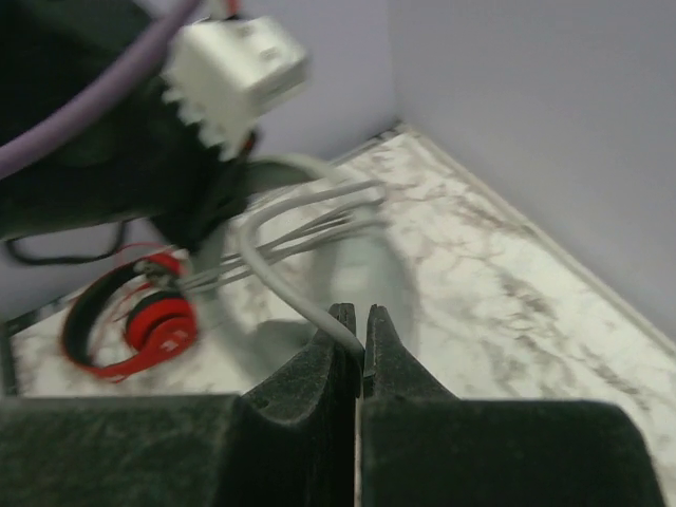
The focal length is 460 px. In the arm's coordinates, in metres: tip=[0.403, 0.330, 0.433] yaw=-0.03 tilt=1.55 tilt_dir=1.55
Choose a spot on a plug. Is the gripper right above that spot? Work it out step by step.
Plug: at (237, 69)
Where the gripper would land: below the picture
Gap right in the picture ~ -0.067 m
Gap up in the picture ~ 0.140 m
Picture right, in the arm's axes = (cos(yaw), sin(yaw)) = (cos(-0.03), sin(-0.03)) = (1.000, -0.030)
Picture up, in the arm's axes = (-sin(yaw), cos(yaw)) = (0.030, 1.000)
Move = gap right * picture right + gap up * picture up = -0.067 * (1.000, -0.030) + 0.140 * (0.030, 1.000) = (-0.063, 0.142) m
New position = tip + move = (0.403, 0.330) + (-0.063, 0.142) = (0.340, 0.472) m
Distance to move = sqrt((-0.063)**2 + 0.142**2) = 0.155 m
Lined up (within 0.02 m)? 0.155 >= 0.02, so no
